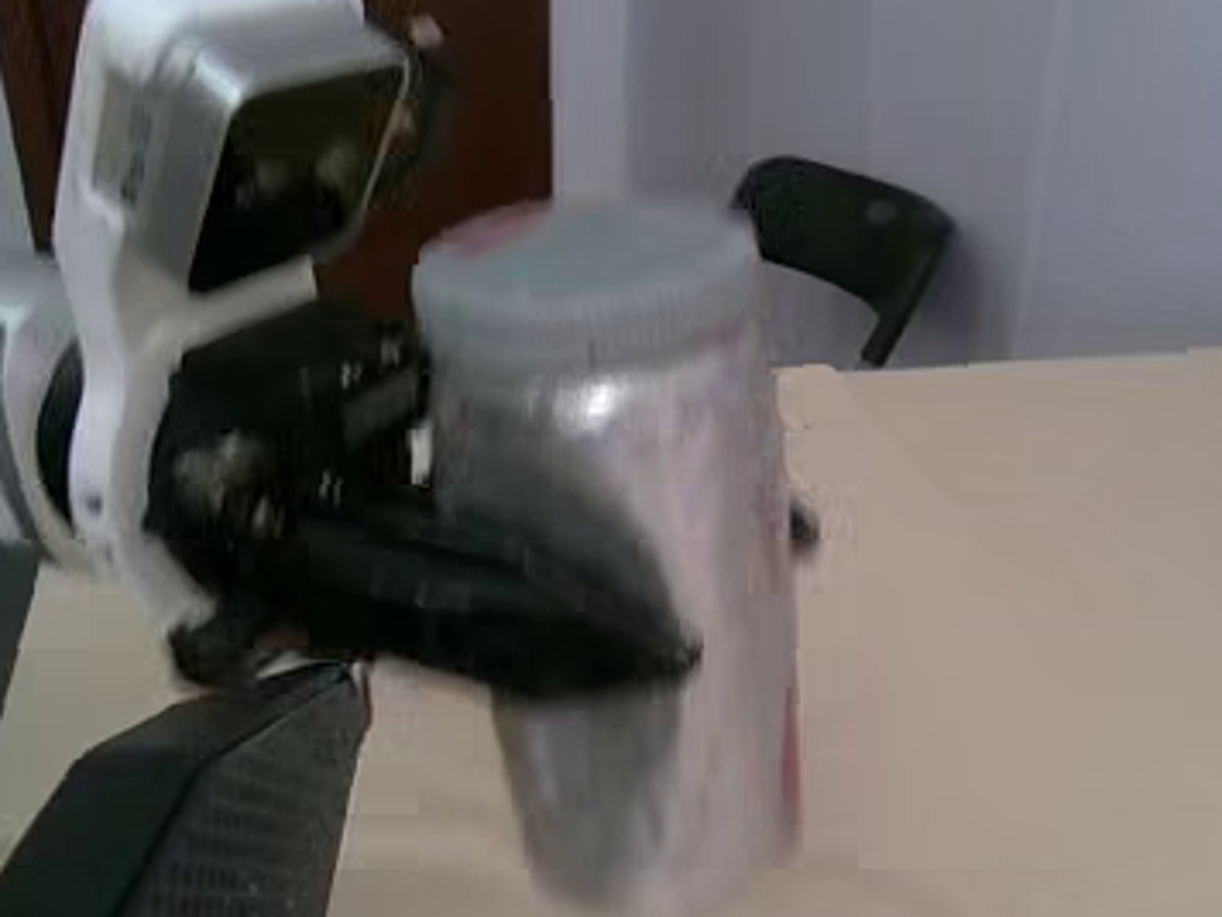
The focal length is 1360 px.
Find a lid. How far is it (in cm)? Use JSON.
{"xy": [537, 286], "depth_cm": 19.1}
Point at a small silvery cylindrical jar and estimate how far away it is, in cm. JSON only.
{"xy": [605, 396], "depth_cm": 19.1}
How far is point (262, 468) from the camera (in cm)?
22.0
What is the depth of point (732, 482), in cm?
20.5
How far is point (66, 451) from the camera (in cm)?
25.4
